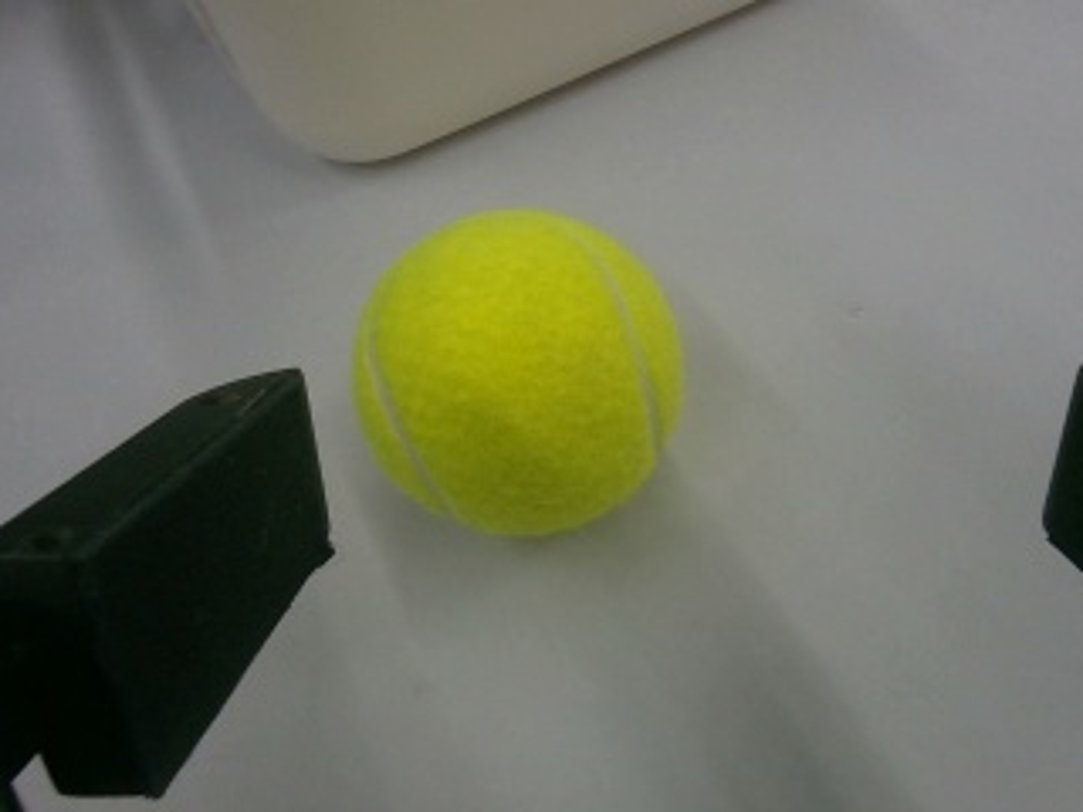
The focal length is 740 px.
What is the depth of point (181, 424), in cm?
7.6
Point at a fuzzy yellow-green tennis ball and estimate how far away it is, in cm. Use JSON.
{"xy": [516, 370], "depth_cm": 12.6}
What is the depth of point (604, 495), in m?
0.143
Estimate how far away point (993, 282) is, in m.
0.210
